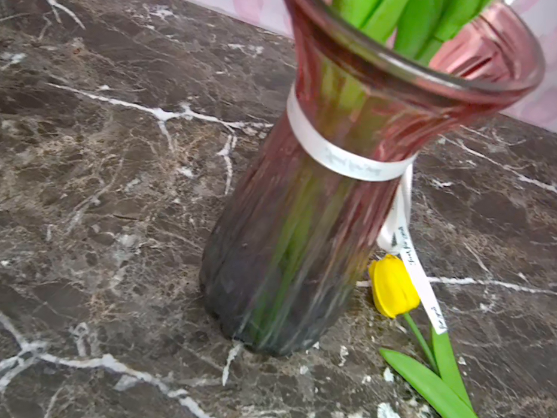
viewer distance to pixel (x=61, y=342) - 10 in
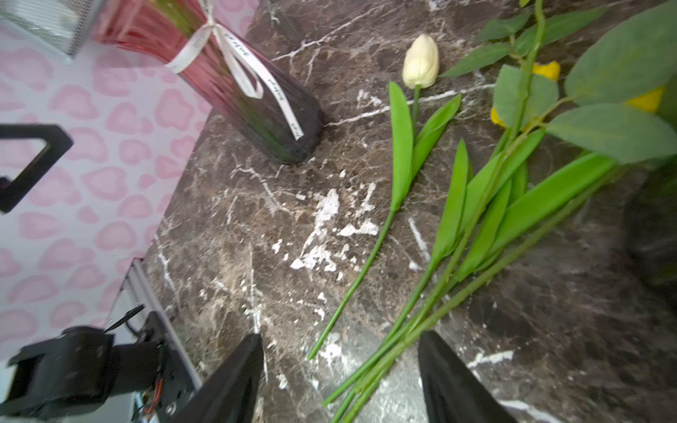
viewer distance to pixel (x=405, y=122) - 9 in
